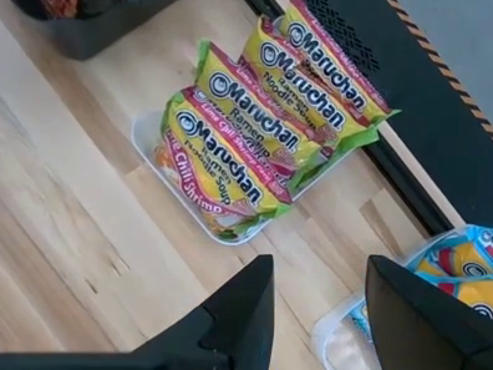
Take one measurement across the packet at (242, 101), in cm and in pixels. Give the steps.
Actual size ≈ 13.3 cm
Edges: (199, 58), (309, 168)
Apparent size = √((309 - 199)² + (168 - 58)²) = 156 px
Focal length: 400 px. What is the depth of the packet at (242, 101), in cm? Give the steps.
Depth = focal length · actual size / apparent size = 400 · 13.3 / 156 = 34.1 cm
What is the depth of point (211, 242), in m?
0.406
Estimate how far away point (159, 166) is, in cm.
36.8
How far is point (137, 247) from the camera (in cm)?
39.1
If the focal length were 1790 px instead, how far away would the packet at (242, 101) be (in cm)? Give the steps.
Depth = focal length · actual size / apparent size = 1790 · 13.3 / 156 = 152.6 cm
